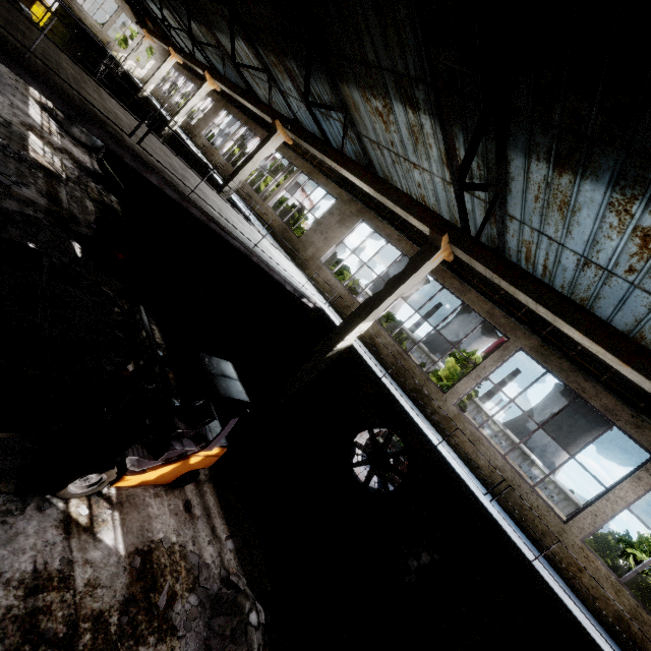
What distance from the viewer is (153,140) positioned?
7.92 meters

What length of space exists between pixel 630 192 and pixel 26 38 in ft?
33.2

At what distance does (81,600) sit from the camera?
4.05 metres

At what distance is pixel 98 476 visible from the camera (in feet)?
16.0

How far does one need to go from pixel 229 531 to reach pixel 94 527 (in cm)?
261

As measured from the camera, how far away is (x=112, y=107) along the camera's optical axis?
6773 mm

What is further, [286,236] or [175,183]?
[286,236]

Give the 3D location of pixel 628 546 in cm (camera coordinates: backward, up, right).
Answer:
(-1878, -1277, 1746)

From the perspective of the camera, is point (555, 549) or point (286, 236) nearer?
point (555, 549)

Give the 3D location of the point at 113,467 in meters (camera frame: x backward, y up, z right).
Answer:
(-4.85, -2.11, -3.16)

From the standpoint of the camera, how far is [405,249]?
12695mm

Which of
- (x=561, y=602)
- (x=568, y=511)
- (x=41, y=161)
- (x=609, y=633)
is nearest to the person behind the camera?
(x=561, y=602)

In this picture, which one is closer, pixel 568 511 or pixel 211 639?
pixel 211 639

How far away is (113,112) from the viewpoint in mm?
6395

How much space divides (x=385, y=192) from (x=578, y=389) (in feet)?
25.4

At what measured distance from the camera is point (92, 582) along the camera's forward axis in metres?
4.27

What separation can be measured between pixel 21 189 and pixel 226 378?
31.8ft

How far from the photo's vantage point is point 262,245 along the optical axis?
10.1 m

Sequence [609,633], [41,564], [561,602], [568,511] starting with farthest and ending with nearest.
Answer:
[568,511] > [609,633] > [561,602] > [41,564]

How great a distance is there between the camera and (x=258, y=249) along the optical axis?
27.9 feet

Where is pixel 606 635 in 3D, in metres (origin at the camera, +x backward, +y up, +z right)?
(-6.73, -6.40, 5.81)

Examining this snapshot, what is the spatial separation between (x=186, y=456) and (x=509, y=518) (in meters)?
7.98

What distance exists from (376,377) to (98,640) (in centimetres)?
687
